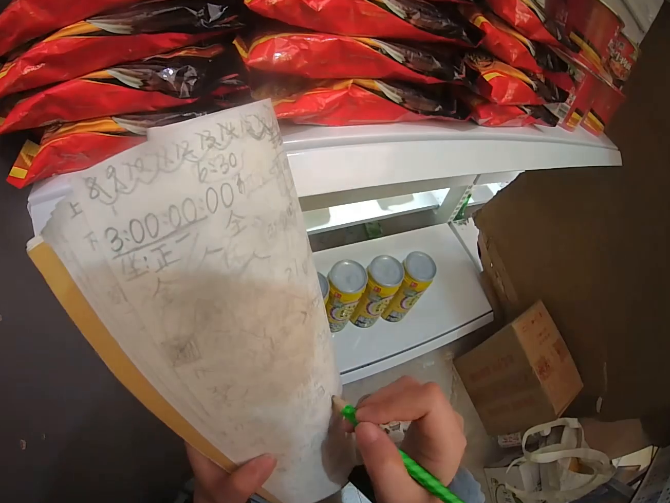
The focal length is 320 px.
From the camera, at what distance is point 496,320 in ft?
2.832

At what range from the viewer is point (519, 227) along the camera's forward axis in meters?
0.750

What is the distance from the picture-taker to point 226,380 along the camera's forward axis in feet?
0.391

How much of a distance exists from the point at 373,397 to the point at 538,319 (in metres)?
0.702

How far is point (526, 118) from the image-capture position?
0.278 meters

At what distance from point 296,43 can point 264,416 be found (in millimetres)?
201

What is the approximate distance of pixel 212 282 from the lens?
10.1 centimetres

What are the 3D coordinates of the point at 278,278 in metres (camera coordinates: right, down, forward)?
(-0.022, 0.010, 0.120)

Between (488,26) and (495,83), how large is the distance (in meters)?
0.047

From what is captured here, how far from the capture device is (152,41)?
0.124m

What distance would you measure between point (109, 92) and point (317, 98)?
0.128 m

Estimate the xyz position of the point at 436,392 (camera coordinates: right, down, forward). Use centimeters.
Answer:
(5.4, 7.1, 14.4)

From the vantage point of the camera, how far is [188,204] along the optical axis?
89 mm

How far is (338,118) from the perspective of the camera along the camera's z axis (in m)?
0.207

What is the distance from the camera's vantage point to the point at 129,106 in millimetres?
139

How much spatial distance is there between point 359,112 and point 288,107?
56mm

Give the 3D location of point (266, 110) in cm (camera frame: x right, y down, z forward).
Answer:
(-2.4, -5.3, 10.8)
